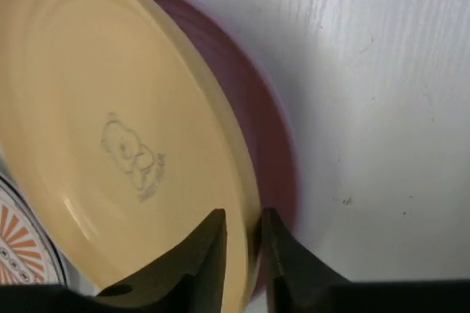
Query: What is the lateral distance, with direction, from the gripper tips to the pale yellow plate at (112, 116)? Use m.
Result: 0.072 m to the left.
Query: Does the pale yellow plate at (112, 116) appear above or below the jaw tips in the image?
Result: Above.
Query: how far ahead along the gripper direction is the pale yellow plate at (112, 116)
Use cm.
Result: Around 7.1 cm.
